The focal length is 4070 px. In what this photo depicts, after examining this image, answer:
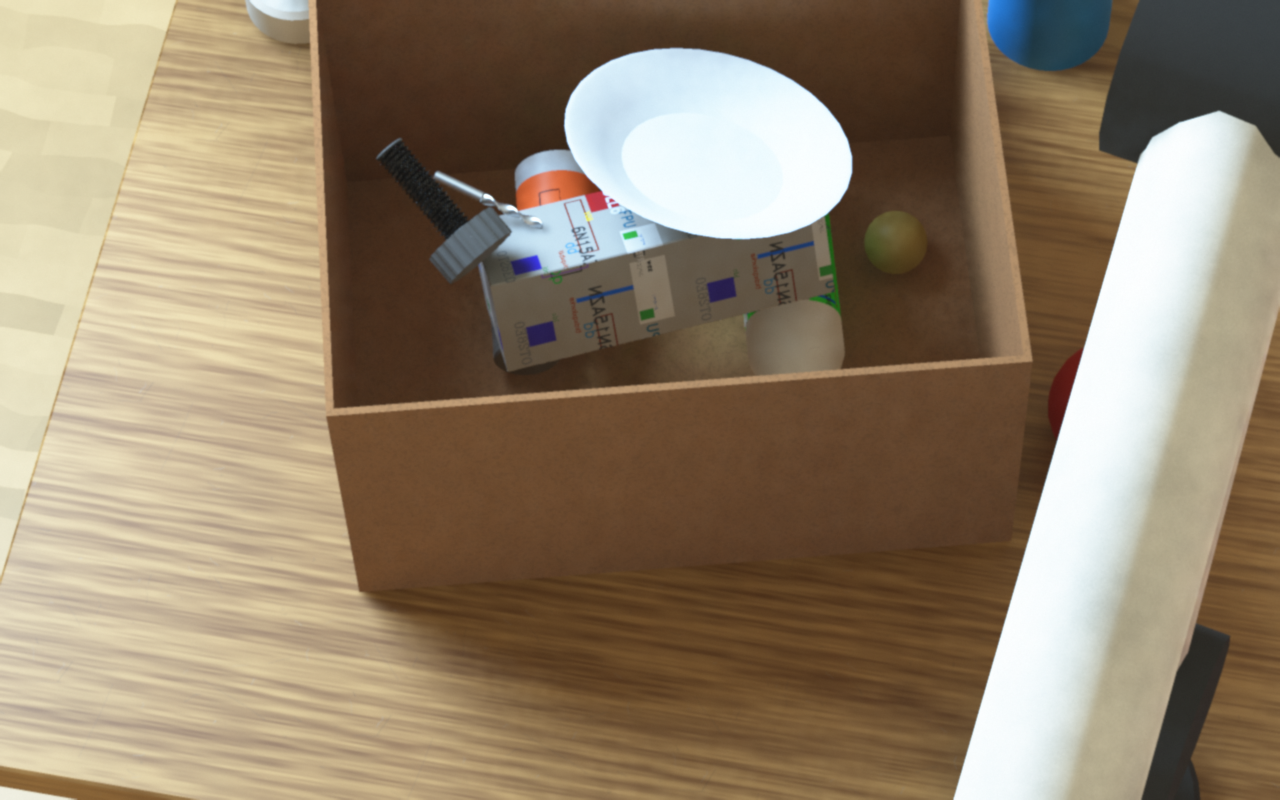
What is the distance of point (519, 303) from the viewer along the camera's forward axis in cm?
241.2

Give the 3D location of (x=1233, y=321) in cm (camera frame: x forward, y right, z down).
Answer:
(181.8, 26.5, -3.5)

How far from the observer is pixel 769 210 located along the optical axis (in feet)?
7.90

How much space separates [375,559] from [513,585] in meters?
0.09

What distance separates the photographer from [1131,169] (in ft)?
8.60

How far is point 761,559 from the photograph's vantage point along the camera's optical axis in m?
2.49

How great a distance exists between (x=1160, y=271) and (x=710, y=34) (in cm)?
73.5

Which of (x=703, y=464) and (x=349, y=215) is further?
(x=349, y=215)

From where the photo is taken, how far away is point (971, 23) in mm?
2445

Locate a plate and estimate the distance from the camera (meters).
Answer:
[708, 143], 2.447 meters

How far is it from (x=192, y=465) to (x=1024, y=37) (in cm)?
60.4

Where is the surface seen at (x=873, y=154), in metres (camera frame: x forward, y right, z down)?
(2.627, 0.151, -0.159)

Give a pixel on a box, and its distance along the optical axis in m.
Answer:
(633, 278), 2.419 m

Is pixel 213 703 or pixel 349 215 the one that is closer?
pixel 213 703

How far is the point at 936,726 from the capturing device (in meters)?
2.43

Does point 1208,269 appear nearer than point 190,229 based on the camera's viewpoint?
Yes

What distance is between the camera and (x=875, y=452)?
237.9 centimetres

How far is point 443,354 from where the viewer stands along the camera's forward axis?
2562mm

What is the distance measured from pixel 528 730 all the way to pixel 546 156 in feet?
1.19
